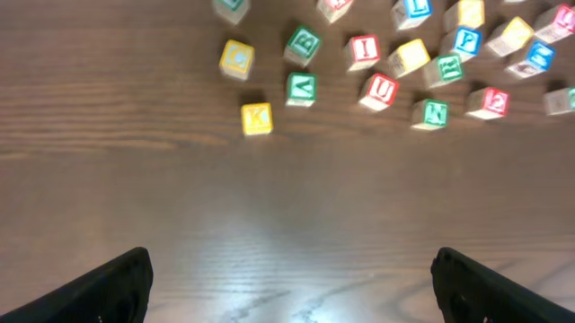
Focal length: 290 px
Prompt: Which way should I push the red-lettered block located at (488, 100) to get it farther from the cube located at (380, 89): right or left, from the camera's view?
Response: right

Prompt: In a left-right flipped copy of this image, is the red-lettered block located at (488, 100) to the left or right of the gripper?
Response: left

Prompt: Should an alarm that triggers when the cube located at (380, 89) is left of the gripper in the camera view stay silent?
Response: yes

